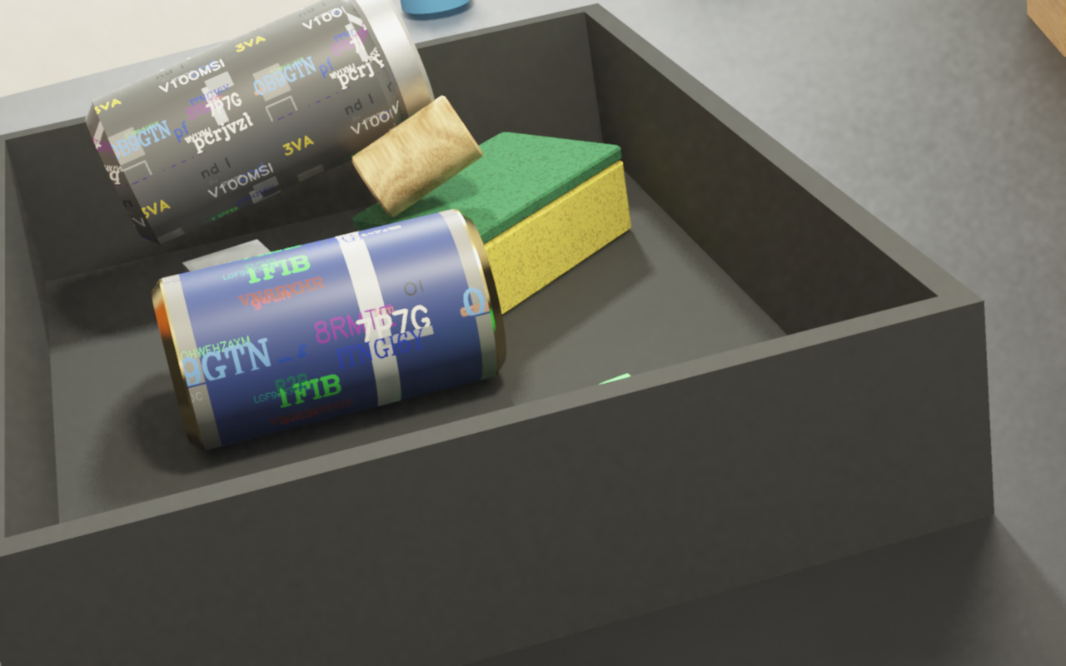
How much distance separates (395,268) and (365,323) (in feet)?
0.077

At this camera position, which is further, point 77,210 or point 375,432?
point 77,210

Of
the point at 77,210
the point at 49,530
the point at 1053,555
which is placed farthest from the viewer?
the point at 77,210

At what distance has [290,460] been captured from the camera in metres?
0.673

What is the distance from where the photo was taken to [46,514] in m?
0.621

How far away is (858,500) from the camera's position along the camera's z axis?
561mm

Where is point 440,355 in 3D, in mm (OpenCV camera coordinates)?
(-34, 8, 673)

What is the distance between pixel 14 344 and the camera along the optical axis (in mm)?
658

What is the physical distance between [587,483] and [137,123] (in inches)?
11.61

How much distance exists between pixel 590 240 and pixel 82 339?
0.745 feet

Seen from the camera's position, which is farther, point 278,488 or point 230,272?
point 230,272

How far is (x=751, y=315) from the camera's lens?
28.50 inches

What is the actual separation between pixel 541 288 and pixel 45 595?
32.0 centimetres

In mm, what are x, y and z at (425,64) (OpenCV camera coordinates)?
(-51, -129, 879)

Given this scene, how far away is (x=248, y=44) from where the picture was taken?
29.50 inches

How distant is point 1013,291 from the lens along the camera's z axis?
2.347 ft

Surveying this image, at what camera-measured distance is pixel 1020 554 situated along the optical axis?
555 mm
